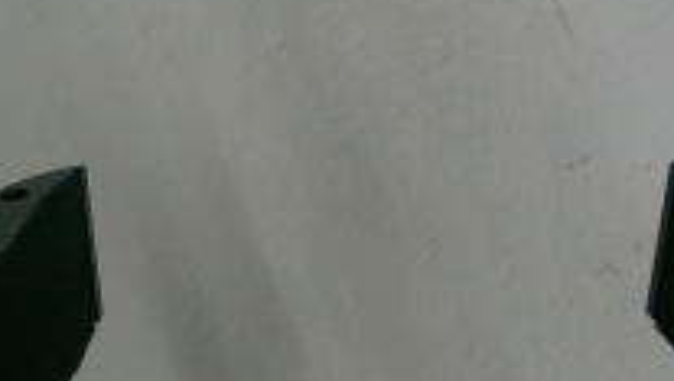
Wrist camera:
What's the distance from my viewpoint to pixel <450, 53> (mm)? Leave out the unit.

180

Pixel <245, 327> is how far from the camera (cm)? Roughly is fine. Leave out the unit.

17

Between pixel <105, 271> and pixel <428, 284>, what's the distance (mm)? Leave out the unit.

77

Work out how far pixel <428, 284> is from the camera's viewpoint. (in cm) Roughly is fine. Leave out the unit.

18

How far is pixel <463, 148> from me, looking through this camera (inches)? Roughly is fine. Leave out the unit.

7

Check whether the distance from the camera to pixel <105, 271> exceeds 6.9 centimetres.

yes

